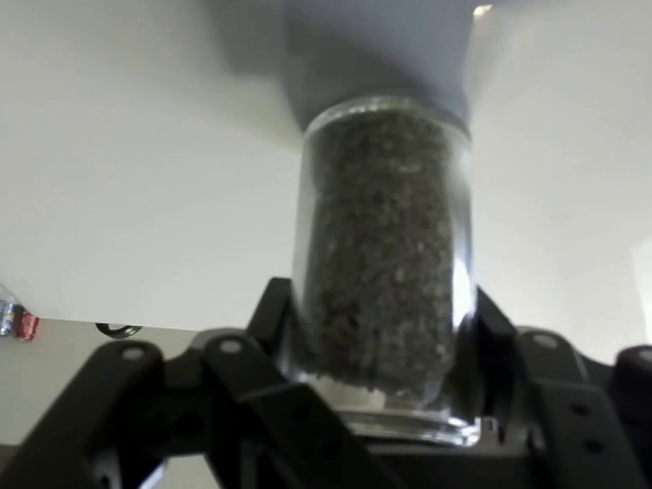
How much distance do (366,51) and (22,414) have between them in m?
2.342

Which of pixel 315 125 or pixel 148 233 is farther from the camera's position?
pixel 148 233

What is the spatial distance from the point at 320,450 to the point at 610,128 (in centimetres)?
12.5

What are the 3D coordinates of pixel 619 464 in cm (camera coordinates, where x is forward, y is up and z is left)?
(8.9, -3.0, -4.0)

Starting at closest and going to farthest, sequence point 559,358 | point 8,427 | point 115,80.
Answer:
1. point 559,358
2. point 115,80
3. point 8,427

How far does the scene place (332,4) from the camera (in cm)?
13.1

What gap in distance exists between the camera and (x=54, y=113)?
0.161 metres

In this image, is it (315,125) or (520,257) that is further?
(520,257)

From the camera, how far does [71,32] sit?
133 millimetres

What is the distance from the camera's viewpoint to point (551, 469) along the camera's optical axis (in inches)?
3.48

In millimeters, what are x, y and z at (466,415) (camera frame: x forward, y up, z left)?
(131, -35, -29)

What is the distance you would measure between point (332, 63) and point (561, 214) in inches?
4.14

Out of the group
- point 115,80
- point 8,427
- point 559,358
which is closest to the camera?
point 559,358

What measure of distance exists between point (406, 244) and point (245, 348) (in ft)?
0.144

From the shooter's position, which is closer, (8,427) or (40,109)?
(40,109)

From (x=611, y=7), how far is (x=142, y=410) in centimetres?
12.1

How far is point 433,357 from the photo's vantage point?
0.131 meters

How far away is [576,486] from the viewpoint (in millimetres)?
81

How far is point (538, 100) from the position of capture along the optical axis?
15.9 centimetres

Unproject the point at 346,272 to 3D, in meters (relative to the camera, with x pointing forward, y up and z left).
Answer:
(0.139, -0.006, -0.004)

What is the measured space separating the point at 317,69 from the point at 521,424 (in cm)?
9.0

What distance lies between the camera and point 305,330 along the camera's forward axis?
0.138 meters

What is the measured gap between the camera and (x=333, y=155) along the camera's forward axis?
156mm
